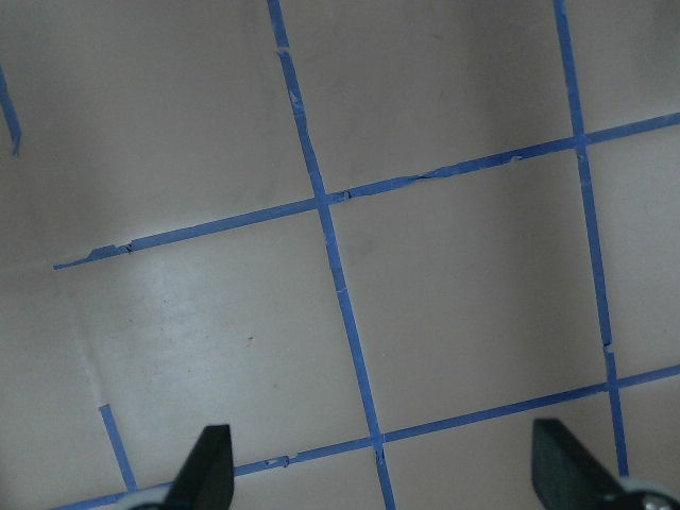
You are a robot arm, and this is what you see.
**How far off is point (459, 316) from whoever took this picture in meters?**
0.469

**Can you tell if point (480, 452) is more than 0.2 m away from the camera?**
yes

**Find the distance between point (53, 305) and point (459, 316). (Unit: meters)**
0.378

